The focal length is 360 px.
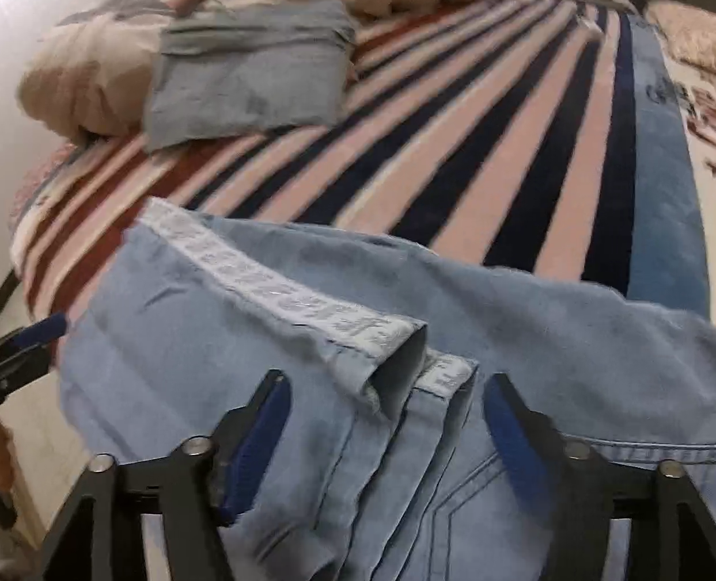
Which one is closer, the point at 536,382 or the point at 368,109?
the point at 536,382

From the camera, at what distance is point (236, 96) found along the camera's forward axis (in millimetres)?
377

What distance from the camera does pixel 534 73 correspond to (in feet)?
1.201

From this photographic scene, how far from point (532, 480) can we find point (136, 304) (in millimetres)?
219

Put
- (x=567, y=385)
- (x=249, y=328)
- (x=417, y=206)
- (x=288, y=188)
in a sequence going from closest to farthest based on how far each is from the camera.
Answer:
(x=567, y=385), (x=249, y=328), (x=417, y=206), (x=288, y=188)

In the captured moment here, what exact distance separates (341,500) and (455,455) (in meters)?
0.048

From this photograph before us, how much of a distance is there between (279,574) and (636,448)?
0.148 metres

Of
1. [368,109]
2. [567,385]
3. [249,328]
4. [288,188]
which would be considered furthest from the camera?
[368,109]

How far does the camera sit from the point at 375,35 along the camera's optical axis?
56.3cm

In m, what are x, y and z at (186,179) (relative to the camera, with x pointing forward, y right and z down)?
(0.352, -0.195, -0.123)

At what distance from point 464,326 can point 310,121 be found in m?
0.308

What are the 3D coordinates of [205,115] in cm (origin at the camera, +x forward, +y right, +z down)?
(37.1, -19.2, -21.4)

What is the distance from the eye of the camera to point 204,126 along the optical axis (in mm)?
372

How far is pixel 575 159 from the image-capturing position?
248mm

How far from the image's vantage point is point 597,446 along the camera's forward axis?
0.358ft

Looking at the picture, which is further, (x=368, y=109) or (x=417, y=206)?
(x=368, y=109)

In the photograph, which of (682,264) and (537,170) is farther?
(537,170)

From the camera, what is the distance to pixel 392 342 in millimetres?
134

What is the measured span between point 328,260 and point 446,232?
8.7cm

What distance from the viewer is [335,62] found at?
36.8 cm

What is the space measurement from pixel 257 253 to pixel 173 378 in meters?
0.084

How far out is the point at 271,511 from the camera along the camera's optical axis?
0.114 meters

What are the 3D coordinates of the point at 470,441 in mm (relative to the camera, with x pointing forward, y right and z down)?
(127, 44, 60)
